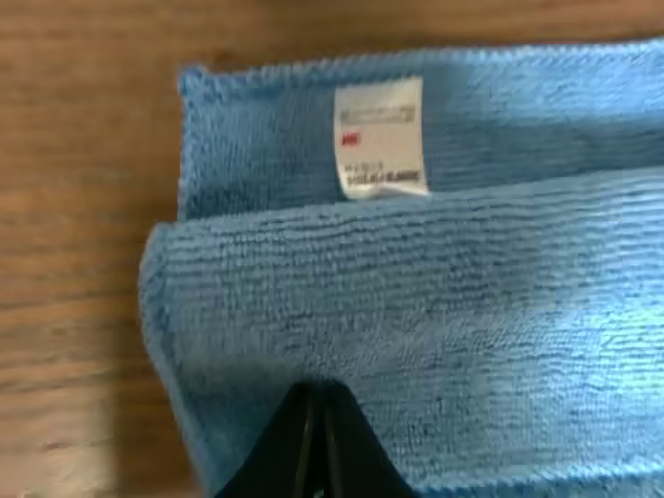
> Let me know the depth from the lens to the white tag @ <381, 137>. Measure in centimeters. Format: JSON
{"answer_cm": 9.6}
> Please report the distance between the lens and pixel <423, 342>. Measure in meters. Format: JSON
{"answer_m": 0.086}
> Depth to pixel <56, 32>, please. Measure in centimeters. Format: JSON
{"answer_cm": 9.4}
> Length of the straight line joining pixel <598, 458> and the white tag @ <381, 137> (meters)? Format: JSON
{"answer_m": 0.081}
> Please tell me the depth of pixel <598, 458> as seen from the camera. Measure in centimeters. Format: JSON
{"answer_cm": 9.5}
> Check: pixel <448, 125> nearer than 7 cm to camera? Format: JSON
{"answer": false}
